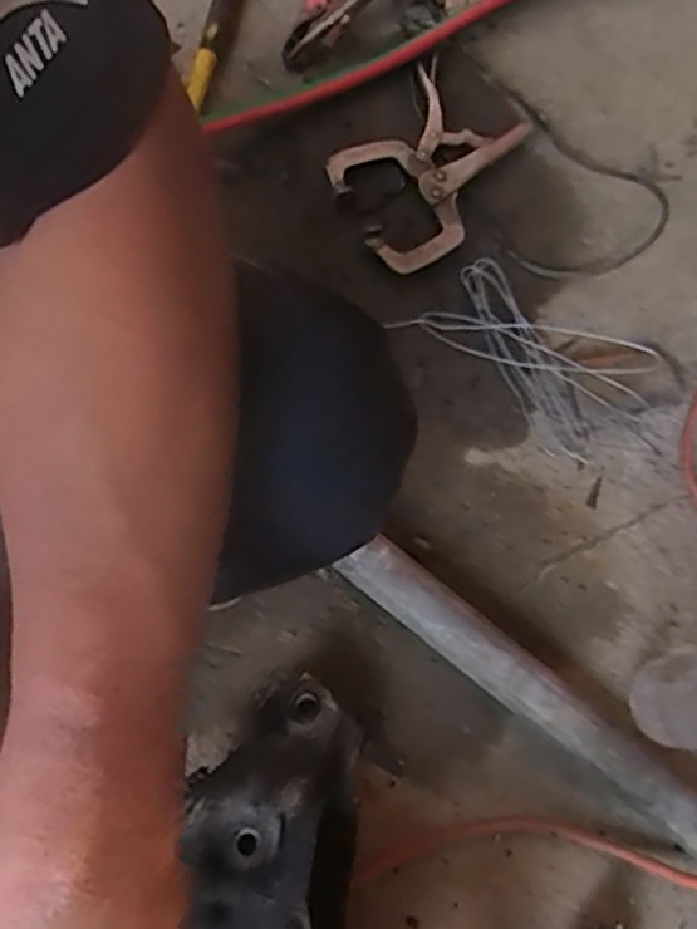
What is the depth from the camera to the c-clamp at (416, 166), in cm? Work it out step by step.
Edge pixels: (526, 116), (386, 267)
True size parallel to the image plane: about 21.8 cm
Apparent size = sqrt((526 - 386)^2 + (267 - 116)^2) = 206 px
Focal length: about 790 px
Distance = focal length * true size / apparent size = 790 * 21.8 / 206 = 83.6 cm
